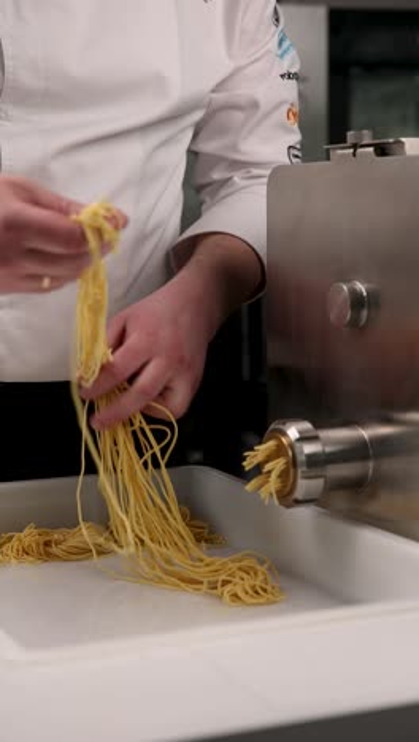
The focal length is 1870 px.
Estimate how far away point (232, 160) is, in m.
2.18
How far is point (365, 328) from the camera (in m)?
1.80
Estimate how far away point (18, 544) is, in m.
1.88
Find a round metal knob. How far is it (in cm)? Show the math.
Location: (348, 305)
Edges: (343, 327), (353, 281)
Size in the image = sqrt((353 - 343)^2 + (327 - 281)^2) = 47 px
True size: about 4.5 cm
Distance = focal length * true size / size in the image = 1870 * 4.5 / 47 = 179.0 cm
